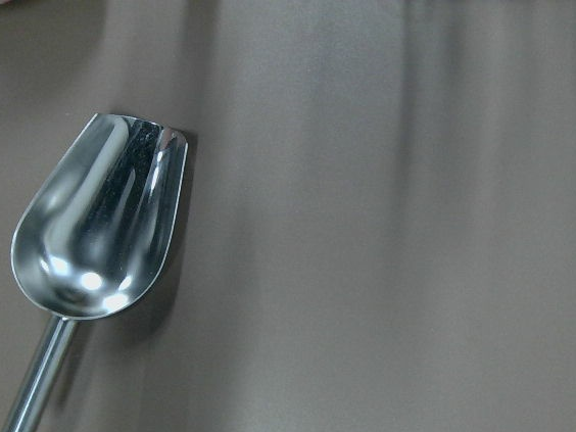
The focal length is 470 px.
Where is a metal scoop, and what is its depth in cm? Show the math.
Position in the image: (97, 226)
Endpoints: (11, 246), (109, 316)
Apparent size = sqrt((109 - 11)^2 + (316 - 246)^2) = 120 px
Physical size ≈ 7.5 cm
Depth = focal length * physical size / apparent size = 470 * 7.5 / 120 = 29.4 cm
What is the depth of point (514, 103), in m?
0.342
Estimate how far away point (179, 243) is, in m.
0.340
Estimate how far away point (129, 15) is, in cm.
35.2
